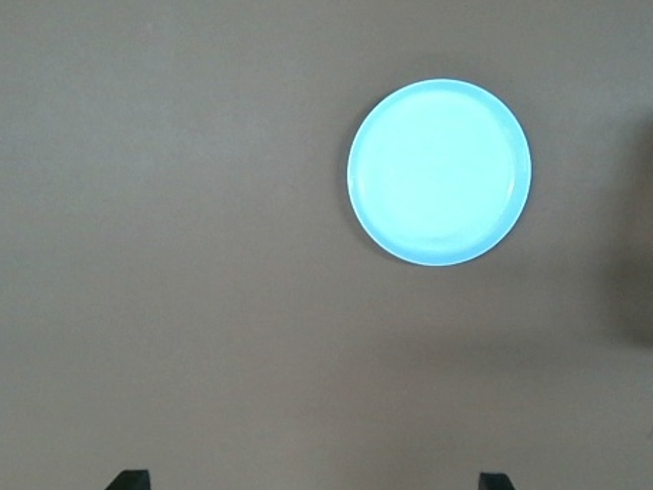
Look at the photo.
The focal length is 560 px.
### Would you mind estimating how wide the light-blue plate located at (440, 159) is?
0.185 metres

